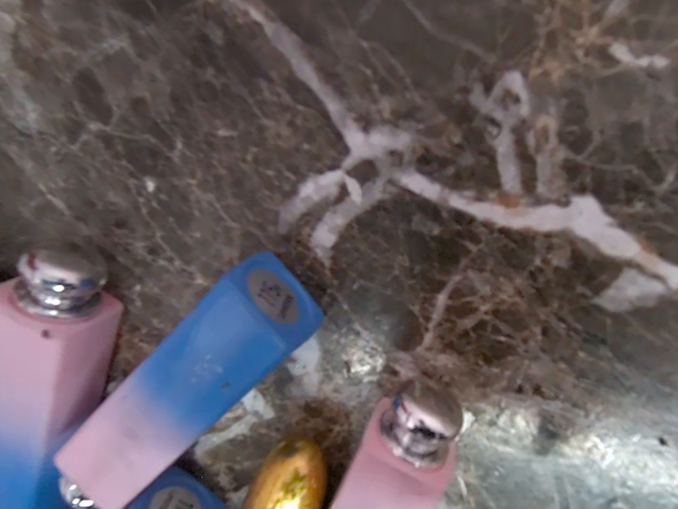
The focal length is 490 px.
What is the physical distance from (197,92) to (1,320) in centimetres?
6.1

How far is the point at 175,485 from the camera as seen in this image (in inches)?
5.37

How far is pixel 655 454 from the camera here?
94 millimetres

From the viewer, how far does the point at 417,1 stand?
9.2 cm

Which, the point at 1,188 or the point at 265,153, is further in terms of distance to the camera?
the point at 1,188

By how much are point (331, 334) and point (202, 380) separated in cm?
2.9

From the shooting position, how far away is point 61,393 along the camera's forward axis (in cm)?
12.2

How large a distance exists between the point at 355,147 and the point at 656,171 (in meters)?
0.06

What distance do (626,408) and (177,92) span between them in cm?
11.5

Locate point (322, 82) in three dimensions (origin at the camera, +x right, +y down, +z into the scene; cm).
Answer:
(-0.2, -3.1, 10.2)

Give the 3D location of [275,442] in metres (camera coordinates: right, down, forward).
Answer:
(-0.016, 0.046, 0.129)

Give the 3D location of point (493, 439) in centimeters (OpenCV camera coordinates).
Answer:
(3.7, 4.1, 10.7)

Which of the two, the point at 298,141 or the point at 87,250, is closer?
the point at 298,141

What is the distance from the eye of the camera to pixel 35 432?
12.4 cm

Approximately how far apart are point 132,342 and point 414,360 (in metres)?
0.07

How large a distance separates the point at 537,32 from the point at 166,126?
78 mm

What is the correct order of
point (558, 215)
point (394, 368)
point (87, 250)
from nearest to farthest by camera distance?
1. point (558, 215)
2. point (394, 368)
3. point (87, 250)

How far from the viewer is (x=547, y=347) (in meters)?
0.10

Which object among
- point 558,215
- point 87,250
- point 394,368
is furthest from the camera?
point 87,250

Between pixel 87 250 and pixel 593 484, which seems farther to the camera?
pixel 87 250

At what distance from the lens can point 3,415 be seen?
12.6 cm

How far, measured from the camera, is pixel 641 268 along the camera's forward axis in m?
0.09

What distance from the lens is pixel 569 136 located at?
88mm
